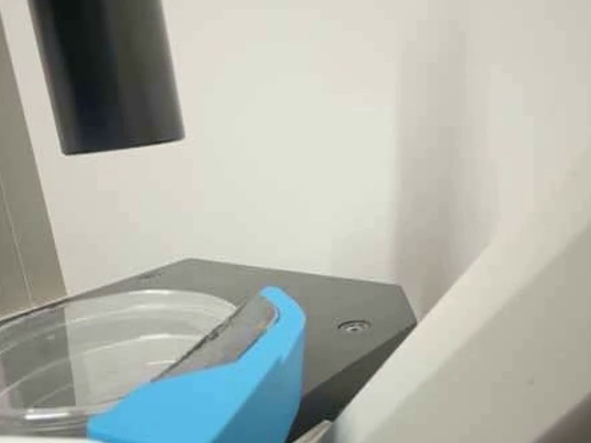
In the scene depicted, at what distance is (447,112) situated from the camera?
35.1 cm

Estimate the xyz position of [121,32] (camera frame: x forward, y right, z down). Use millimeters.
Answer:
(193, -57, -61)

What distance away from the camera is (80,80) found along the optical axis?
0.194m

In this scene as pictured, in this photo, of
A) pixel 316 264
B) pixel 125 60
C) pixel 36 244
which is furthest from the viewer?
pixel 316 264

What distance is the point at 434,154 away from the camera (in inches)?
14.30

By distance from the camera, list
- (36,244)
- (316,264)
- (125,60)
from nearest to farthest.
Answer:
(125,60) < (36,244) < (316,264)

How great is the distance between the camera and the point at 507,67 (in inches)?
12.69

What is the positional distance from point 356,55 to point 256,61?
84mm

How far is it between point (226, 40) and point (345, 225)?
6.47 inches

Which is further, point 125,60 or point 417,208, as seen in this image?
point 417,208

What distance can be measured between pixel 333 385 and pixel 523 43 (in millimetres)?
223

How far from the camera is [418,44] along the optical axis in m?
0.352

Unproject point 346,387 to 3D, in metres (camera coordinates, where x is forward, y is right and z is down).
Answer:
(0.189, 0.017, 0.055)

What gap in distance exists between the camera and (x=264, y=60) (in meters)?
0.426

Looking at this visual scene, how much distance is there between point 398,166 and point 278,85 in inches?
4.30

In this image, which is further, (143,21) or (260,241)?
(260,241)

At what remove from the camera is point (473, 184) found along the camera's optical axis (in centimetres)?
35.1

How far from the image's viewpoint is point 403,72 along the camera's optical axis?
14.30 inches

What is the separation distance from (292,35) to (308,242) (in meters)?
0.149

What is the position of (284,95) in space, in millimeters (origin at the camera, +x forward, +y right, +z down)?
(423, -8, -91)

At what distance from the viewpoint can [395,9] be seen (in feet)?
1.170

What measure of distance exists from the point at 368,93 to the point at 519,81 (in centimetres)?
9.7

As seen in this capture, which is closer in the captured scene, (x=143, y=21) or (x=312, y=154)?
(x=143, y=21)
